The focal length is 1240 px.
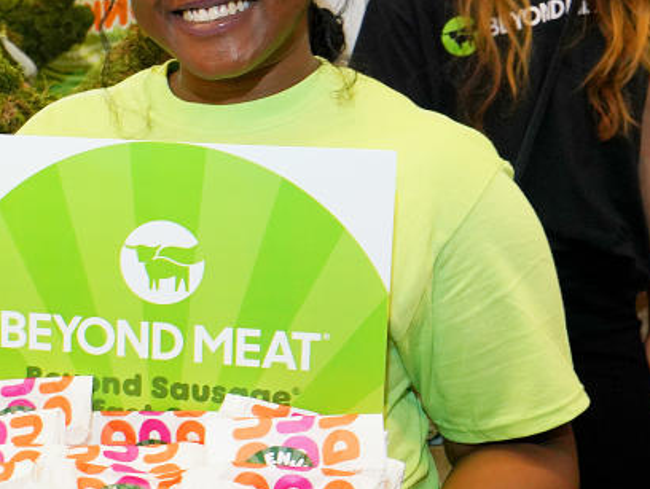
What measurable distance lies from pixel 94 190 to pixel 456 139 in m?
0.30

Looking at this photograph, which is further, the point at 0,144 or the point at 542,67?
the point at 542,67

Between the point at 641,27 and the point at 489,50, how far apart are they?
0.72ft

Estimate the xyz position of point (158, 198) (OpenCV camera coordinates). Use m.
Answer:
(-0.13, -0.03, 0.93)

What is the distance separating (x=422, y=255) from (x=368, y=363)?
11 centimetres

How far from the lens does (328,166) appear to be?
0.92m

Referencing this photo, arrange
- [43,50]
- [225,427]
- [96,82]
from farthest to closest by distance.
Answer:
[43,50] → [96,82] → [225,427]

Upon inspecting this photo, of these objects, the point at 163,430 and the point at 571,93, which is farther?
the point at 571,93

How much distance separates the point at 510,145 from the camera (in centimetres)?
184

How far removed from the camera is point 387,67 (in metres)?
1.82

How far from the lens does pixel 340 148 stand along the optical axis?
94cm

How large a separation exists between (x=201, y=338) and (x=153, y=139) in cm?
21

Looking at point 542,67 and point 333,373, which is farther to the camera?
point 542,67

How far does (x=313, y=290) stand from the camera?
0.93m

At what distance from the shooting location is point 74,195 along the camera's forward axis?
0.94 metres

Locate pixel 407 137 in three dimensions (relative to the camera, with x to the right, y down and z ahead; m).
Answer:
(0.07, -0.09, 1.02)

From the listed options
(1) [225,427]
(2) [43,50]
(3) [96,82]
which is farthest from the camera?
(2) [43,50]

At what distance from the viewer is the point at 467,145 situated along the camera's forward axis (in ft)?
3.41

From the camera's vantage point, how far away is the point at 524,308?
1.01 meters

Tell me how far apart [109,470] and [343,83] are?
39cm

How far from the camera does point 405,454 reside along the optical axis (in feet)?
3.43

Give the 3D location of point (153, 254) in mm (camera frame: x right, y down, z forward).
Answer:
(-129, 7, 932)

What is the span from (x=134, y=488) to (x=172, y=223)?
0.20 meters
